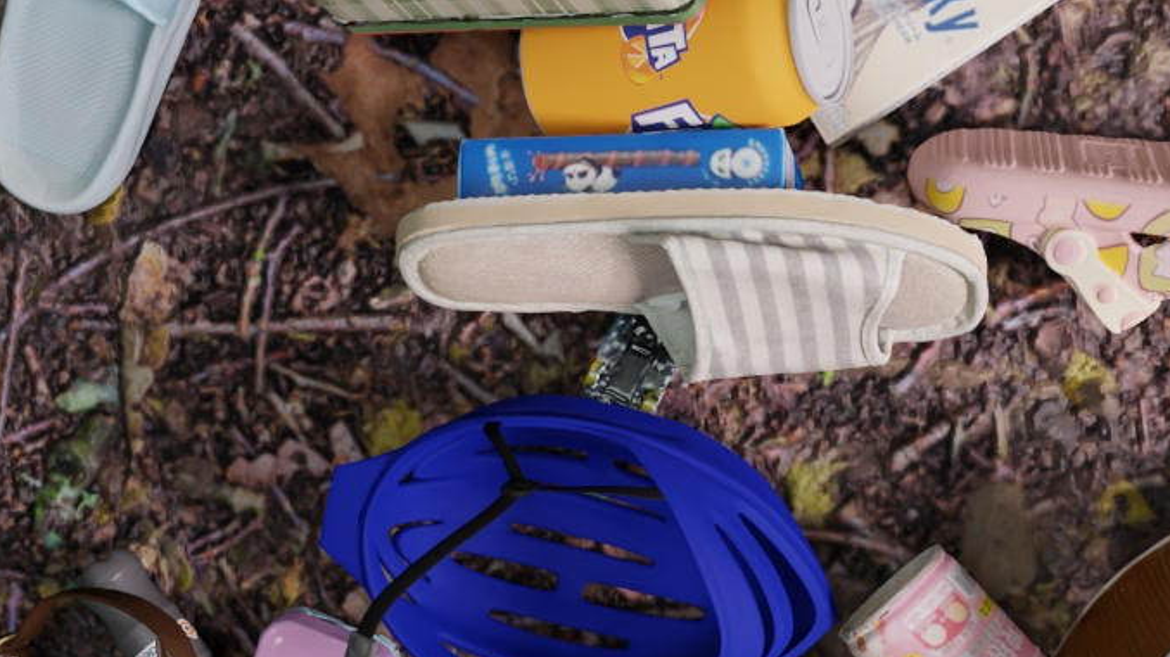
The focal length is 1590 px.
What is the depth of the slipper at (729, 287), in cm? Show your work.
Edges: (406, 283), (989, 283)
True size across the view ≈ 26.6 cm
Size in the image = 989 − 406 = 583 px
Distance from the camera = focal length × true size ÷ size in the image = 1590 × 26.6 ÷ 583 = 72.5 cm
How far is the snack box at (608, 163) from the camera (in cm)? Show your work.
Edges: (457, 168), (794, 157)
True size across the view ≈ 16.0 cm
Size in the image = √((794 − 457)² + (168 − 157)²) = 337 px
Distance from the camera = focal length × true size ÷ size in the image = 1590 × 16.0 ÷ 337 = 75.5 cm
